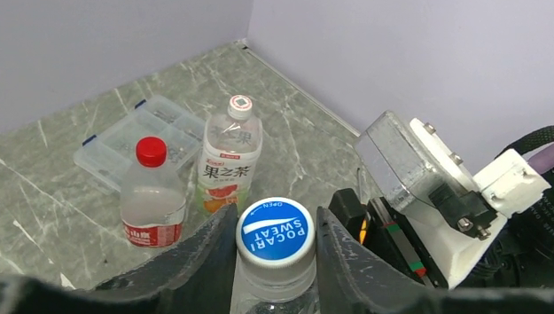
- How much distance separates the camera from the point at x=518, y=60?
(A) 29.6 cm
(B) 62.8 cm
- B
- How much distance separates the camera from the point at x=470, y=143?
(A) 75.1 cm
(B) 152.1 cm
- A
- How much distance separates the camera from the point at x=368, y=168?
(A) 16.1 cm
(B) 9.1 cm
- A
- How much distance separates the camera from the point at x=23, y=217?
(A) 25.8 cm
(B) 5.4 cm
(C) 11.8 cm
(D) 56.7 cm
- D
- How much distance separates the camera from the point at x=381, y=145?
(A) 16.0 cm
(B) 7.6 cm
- A
